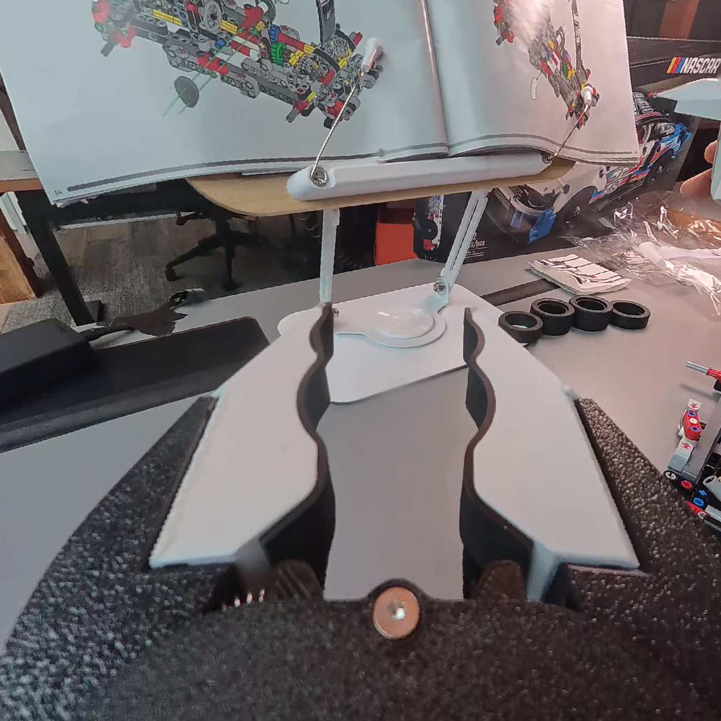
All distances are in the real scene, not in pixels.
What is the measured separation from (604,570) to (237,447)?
6.8cm

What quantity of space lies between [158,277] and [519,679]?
2648mm

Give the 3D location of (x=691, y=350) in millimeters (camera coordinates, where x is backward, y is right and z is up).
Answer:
(-355, 319, 9)

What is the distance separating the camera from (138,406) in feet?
1.116

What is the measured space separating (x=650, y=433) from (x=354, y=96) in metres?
0.309

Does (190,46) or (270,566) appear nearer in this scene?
(270,566)

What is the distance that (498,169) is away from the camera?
295 millimetres

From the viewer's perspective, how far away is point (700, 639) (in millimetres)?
49

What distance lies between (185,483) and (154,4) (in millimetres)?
269

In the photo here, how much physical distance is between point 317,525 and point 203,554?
18mm

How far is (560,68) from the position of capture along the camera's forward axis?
304 mm

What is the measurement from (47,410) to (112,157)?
0.691ft

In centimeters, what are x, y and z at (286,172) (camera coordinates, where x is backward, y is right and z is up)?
(-25.8, -4.4, 11.7)

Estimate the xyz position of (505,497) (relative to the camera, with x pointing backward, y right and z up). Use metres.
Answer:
(-0.069, 0.026, -0.024)

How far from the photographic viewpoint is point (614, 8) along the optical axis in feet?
1.149

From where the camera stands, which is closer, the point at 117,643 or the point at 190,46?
the point at 117,643

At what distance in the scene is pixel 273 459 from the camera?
80 millimetres

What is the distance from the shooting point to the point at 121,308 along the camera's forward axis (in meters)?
2.091

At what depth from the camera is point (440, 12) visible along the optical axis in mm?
259

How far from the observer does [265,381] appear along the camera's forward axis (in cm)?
10.1
